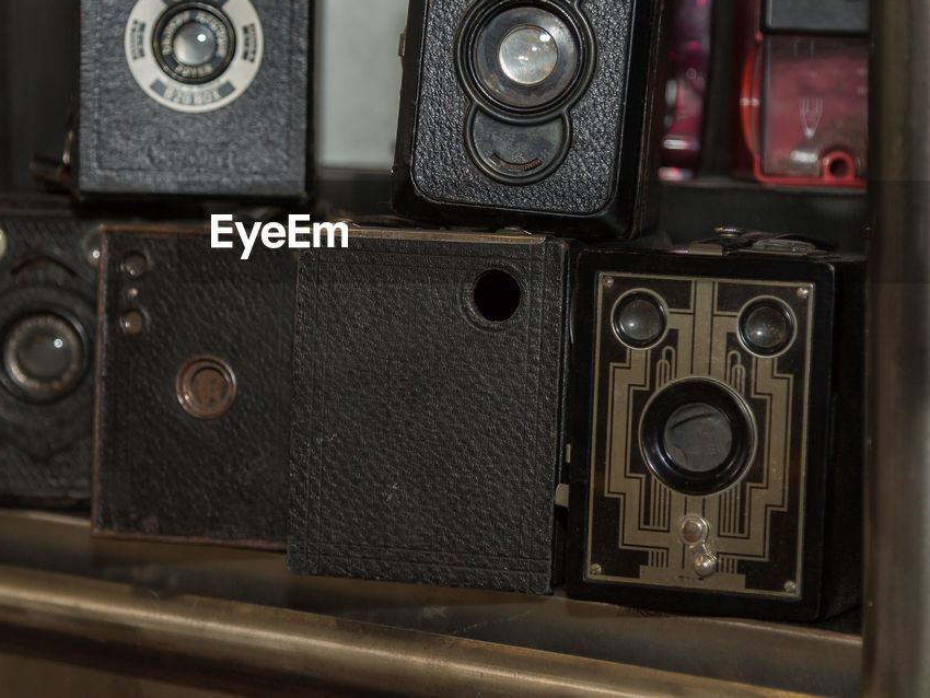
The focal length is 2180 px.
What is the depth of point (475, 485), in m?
0.68
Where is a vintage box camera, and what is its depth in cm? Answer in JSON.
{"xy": [535, 49], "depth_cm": 67.3}
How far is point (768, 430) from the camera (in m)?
0.66
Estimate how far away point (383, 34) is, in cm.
83.3
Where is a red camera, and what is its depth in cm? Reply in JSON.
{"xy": [803, 44], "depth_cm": 76.1}
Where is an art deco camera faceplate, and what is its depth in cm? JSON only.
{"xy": [718, 434], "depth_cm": 66.6}
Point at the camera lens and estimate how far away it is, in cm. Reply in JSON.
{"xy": [525, 55], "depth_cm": 67.3}
